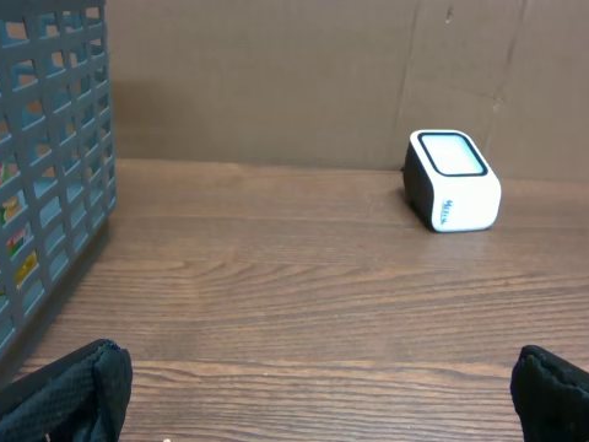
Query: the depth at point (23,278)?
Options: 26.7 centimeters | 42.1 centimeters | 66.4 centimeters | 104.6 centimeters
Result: 26.7 centimeters
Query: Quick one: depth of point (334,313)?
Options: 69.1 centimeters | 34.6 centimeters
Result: 34.6 centimeters
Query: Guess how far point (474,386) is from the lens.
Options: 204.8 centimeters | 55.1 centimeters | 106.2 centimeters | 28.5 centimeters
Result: 28.5 centimeters
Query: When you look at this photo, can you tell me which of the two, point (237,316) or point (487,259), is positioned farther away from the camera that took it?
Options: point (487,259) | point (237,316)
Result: point (487,259)
